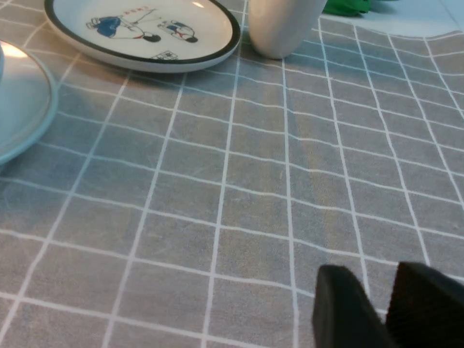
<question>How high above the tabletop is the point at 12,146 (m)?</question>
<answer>about 0.018 m</answer>
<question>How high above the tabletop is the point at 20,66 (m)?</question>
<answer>about 0.017 m</answer>
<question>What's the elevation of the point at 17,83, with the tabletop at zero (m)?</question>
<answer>about 0.015 m</answer>
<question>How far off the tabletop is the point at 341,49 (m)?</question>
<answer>about 0.000 m</answer>
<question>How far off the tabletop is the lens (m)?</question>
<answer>about 0.215 m</answer>
